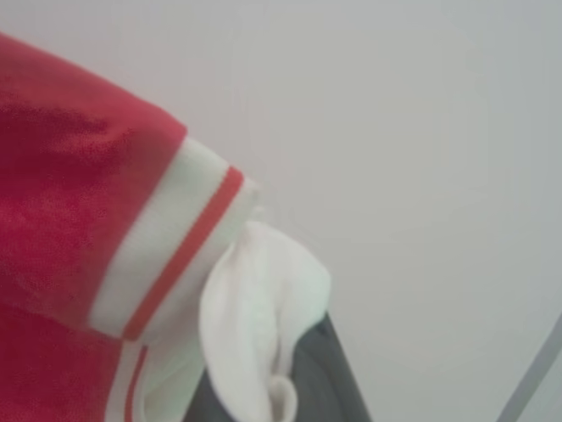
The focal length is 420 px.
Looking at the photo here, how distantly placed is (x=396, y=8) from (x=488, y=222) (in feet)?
0.51

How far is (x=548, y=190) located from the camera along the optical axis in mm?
295

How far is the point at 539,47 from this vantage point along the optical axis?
26.9 centimetres

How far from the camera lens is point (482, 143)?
11.07 inches

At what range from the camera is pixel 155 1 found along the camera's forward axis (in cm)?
24.3

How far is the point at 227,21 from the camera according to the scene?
0.25m

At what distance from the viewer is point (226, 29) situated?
0.818 ft

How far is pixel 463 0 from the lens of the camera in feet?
0.85

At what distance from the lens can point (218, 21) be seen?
9.75 inches

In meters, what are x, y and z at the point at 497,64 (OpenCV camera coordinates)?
(0.138, -0.094, 0.269)

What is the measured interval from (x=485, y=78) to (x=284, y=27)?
13.3 centimetres

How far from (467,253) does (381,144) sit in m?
0.10

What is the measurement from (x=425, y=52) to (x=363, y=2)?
0.05m

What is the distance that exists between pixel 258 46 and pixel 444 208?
163 mm

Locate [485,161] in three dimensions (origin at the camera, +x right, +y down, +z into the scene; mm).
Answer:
(136, -33, 284)

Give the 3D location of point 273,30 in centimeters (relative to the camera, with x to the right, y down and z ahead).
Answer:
(-0.5, -10.9, 25.2)

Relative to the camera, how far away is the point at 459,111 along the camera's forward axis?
0.28 m
